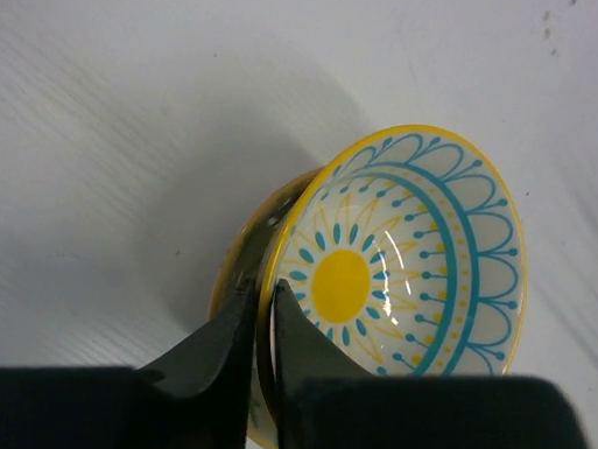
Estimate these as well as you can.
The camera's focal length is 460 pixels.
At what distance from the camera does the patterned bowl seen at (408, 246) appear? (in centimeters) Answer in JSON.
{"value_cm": 20.0}
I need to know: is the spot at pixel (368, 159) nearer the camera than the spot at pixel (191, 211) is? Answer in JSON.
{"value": true}
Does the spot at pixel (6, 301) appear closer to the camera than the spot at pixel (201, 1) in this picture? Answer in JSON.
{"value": true}
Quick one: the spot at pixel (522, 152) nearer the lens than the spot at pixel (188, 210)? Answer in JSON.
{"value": false}
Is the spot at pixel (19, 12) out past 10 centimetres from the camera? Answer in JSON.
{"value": true}
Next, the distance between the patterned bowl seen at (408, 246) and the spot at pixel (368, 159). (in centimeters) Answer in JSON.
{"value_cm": 4.9}
